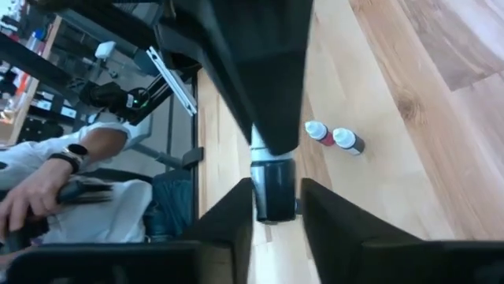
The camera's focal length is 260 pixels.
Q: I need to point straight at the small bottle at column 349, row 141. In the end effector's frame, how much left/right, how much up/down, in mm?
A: 81 mm right; 28 mm down.
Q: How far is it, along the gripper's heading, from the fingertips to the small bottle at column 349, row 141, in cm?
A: Around 13.4 cm.
